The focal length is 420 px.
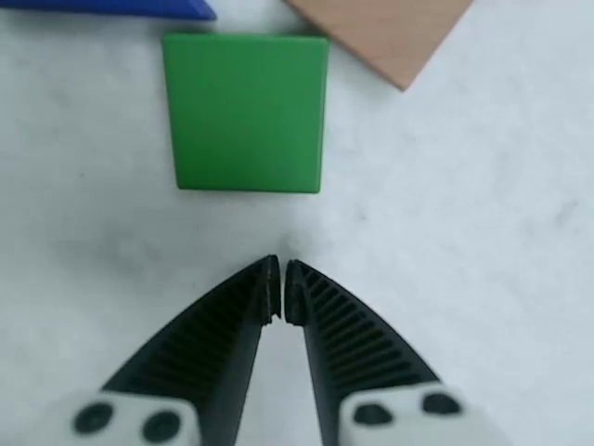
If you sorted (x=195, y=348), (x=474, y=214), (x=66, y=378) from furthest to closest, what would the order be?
1. (x=66, y=378)
2. (x=474, y=214)
3. (x=195, y=348)

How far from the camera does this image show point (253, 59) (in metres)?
0.092

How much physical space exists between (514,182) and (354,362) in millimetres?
62

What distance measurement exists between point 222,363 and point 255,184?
4.2 centimetres

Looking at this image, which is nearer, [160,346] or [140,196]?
[160,346]

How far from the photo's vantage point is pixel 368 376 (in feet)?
0.276

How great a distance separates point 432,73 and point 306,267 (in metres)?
0.058

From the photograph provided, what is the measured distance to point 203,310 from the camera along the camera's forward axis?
0.100 meters

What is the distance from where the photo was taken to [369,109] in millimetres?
103

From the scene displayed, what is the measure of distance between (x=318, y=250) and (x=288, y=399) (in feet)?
0.180

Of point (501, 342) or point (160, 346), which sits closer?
point (160, 346)

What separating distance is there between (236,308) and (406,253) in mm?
49

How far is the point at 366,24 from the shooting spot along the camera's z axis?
0.290ft

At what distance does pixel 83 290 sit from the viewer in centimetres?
12.6

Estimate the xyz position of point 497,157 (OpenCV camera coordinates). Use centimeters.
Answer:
(4.7, -1.7, 10.6)

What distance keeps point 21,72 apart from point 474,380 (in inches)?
6.01

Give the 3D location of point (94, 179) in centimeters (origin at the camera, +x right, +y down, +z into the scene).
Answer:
(-5.8, -1.2, 11.3)

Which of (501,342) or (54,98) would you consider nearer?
(54,98)

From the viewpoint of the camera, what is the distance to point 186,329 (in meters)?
0.094

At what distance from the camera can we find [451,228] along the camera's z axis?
0.113 meters

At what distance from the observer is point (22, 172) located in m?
0.113

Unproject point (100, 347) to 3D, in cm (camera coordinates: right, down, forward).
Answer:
(-6.6, 4.0, 13.4)

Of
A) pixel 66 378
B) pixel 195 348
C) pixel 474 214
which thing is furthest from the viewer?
pixel 66 378
